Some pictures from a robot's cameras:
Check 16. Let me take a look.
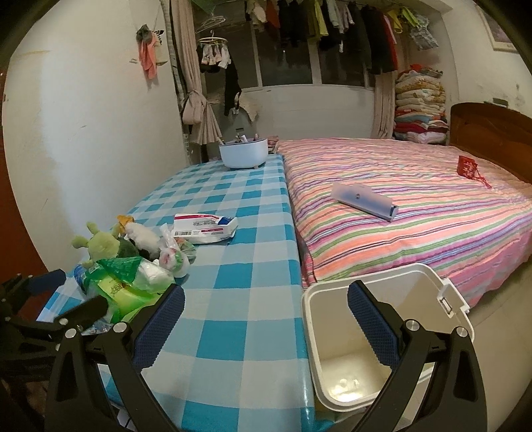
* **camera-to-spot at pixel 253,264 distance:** 330mm
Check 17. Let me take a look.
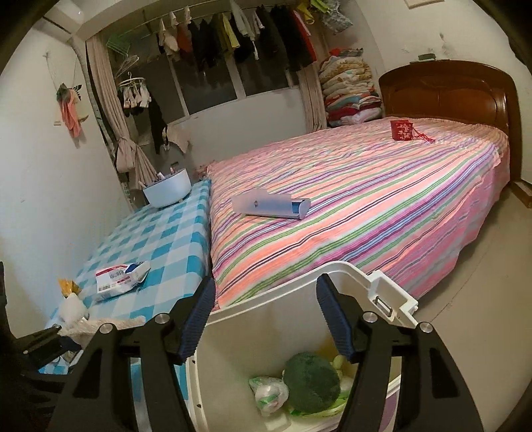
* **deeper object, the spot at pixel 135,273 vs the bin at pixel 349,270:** The spot at pixel 135,273
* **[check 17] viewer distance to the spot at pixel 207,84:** 2219mm
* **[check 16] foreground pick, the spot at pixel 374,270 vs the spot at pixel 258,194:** The spot at pixel 374,270
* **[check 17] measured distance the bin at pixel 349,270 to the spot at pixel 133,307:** 346mm
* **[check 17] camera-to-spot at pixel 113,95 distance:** 1198mm
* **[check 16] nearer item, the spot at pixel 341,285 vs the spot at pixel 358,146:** The spot at pixel 341,285
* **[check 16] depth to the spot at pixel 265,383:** 161mm
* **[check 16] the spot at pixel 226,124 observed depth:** 1973mm
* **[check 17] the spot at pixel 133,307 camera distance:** 283mm
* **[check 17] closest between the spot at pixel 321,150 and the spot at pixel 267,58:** The spot at pixel 321,150
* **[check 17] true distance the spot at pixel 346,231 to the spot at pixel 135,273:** 389mm
